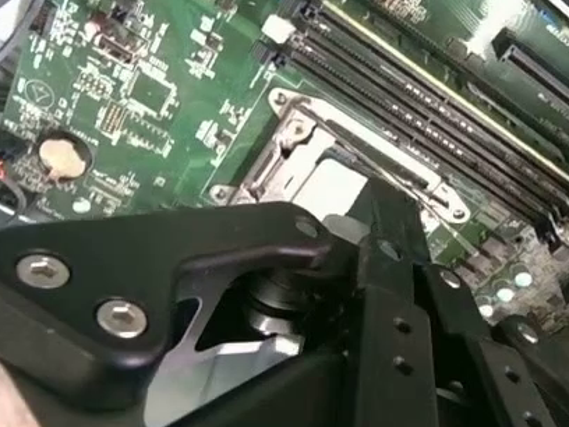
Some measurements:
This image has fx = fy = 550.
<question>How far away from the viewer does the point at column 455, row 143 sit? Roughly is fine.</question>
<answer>Close to 22 cm.</answer>
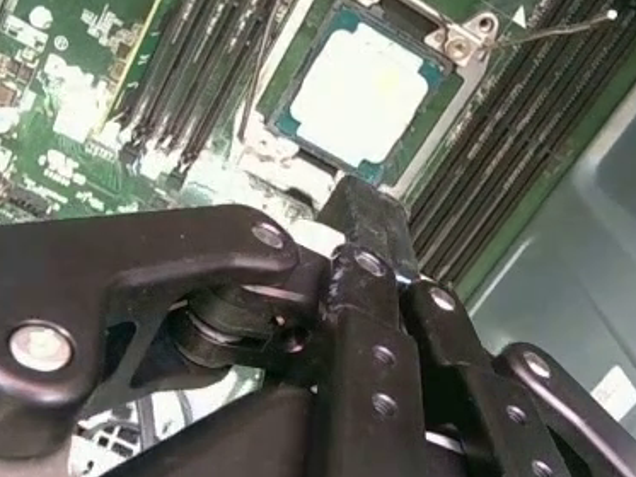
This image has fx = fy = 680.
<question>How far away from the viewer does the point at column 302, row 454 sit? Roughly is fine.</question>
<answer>Close to 8 cm.</answer>
